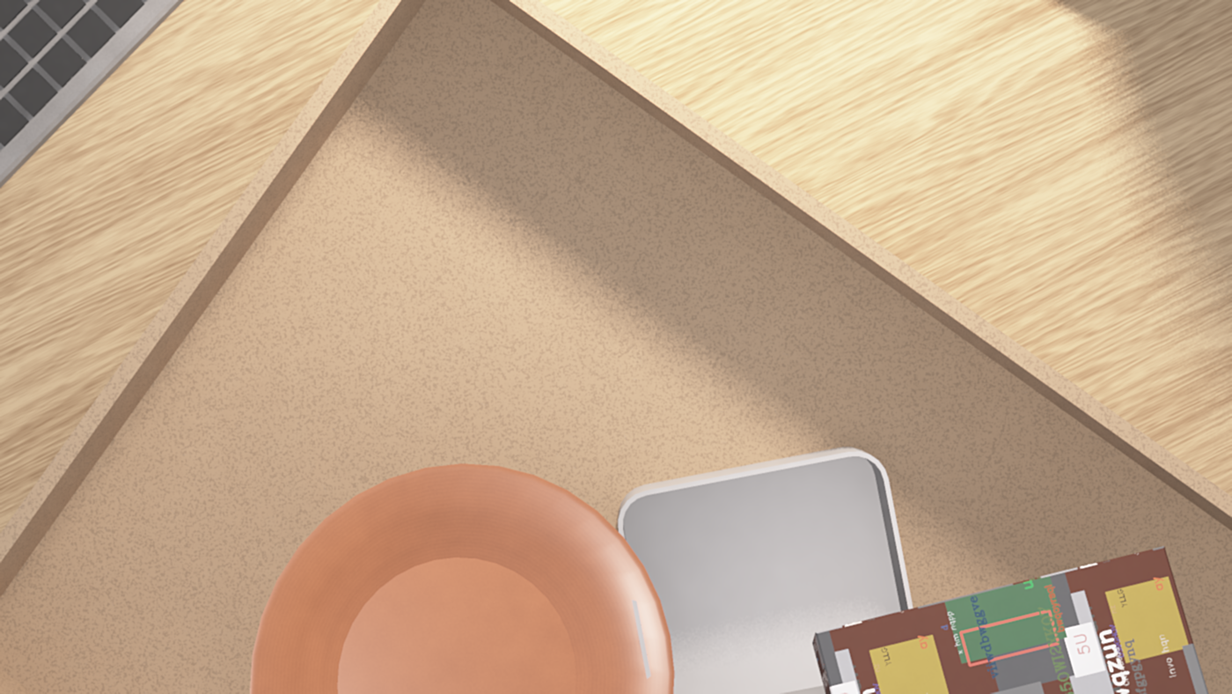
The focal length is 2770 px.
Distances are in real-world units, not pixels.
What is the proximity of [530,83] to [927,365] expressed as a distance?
0.742 ft

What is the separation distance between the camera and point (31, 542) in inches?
49.73

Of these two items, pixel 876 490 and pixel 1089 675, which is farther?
pixel 876 490

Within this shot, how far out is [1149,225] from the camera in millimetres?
1289

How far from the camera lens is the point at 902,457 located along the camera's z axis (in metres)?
1.29

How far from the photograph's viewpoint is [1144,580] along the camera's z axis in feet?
3.97

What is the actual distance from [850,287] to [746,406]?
0.07m

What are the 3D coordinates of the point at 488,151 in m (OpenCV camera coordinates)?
(-0.059, -0.091, 1.286)

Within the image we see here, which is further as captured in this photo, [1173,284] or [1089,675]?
[1173,284]

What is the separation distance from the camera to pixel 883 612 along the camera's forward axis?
1.28m

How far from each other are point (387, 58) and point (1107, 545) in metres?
0.40

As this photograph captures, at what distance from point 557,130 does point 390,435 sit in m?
0.16

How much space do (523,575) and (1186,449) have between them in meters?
0.32

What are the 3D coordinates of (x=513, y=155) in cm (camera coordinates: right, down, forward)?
(-4.8, -8.9, 128.6)

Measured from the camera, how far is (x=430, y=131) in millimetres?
1286

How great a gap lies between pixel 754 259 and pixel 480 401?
5.65 inches

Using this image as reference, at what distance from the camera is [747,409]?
1287mm

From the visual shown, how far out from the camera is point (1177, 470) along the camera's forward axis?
1215 mm

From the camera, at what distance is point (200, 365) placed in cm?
128.7

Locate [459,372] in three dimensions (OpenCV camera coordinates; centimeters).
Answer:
(-7.3, 1.2, 128.7)
